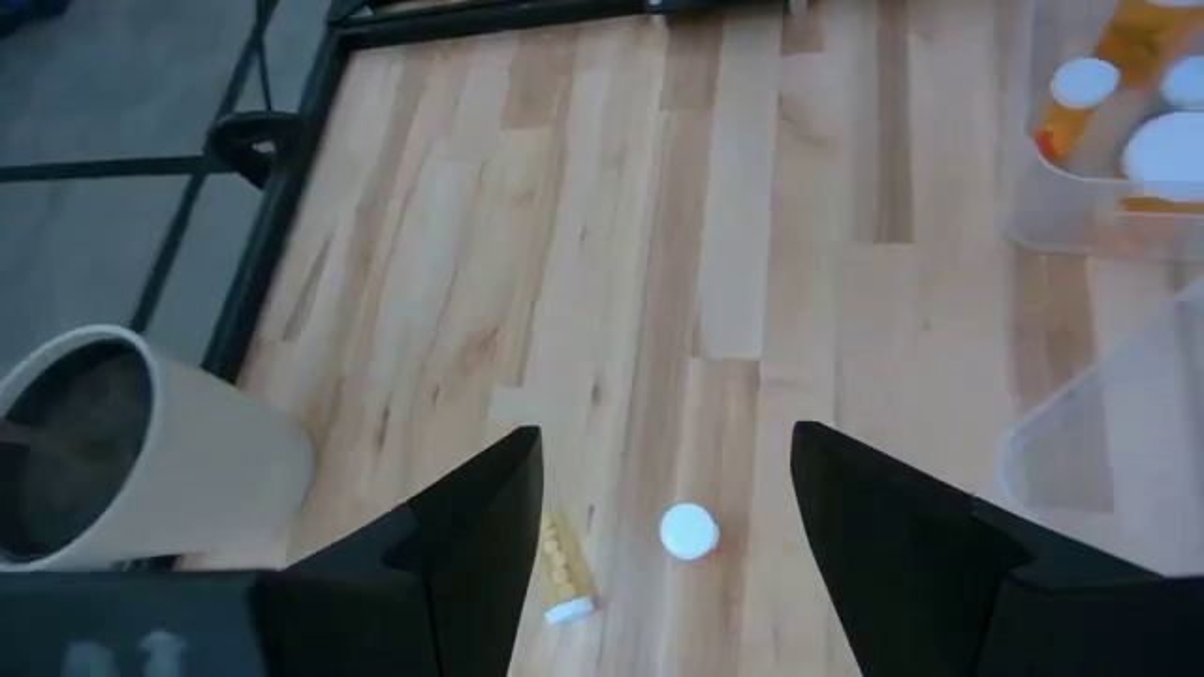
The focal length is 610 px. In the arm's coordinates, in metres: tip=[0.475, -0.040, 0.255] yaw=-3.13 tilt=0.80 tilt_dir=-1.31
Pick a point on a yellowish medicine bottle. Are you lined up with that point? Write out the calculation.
Yellowish medicine bottle: pixel (561, 561)
Where the gripper would land, going straight down: (745, 561)
Error right in the picture ≈ -0.109 m
Error up in the picture ≈ 0.003 m
Picture right, in the arm's axes = (cos(yaw), sin(yaw)) = (cos(-3.13), sin(-3.13)) = (-1.000, -0.012)
Picture up, in the arm's axes = (-sin(yaw), cos(yaw)) = (0.012, -1.000)
Move = error right × picture right + error up × picture up = -0.109 × (-1.000, -0.012) + 0.003 × (0.012, -1.000) = (0.109, -0.002) m
Goal = tip + move = (0.475, -0.040) + (0.109, -0.002) = (0.584, -0.042) m
Length of the move = √(0.109² + (-0.002)²) = 0.109 m
Lined up (within 0.02 m)? 0.109 ≥ 0.02, so no
